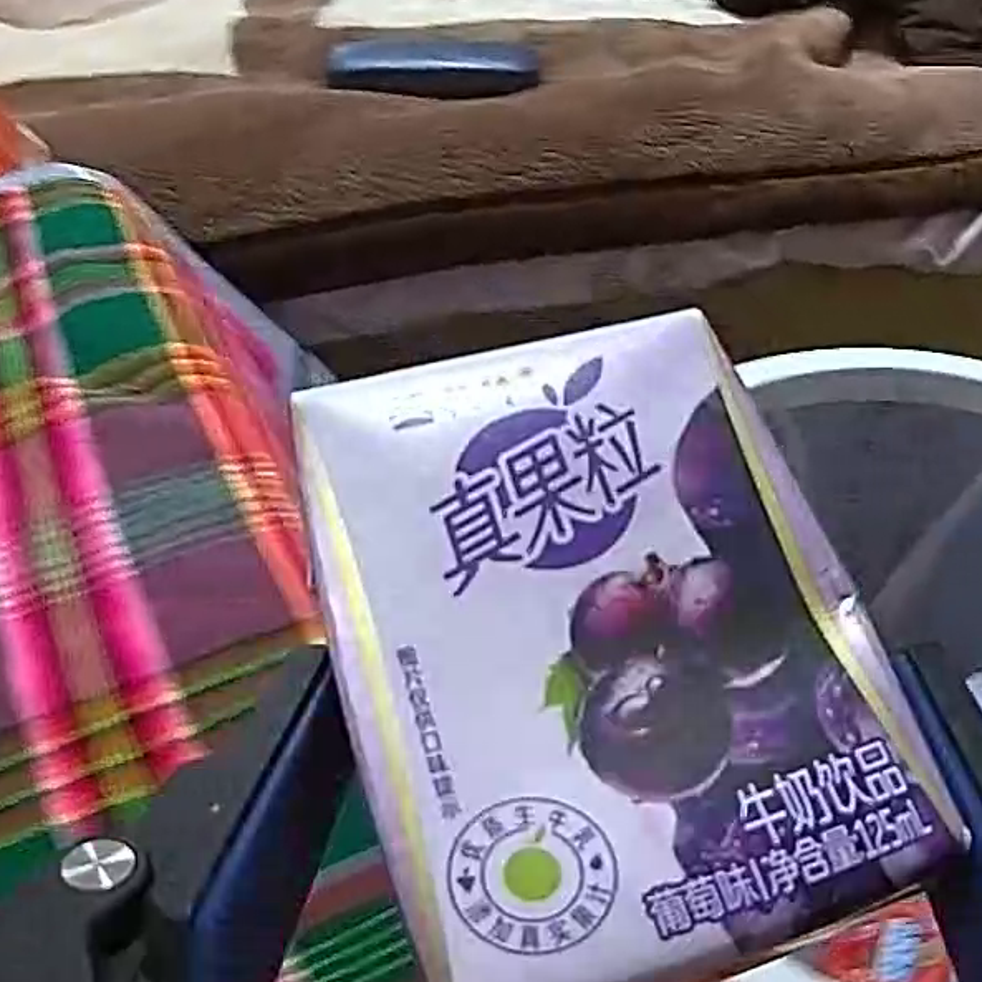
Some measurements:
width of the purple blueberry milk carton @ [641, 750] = 50 mm.
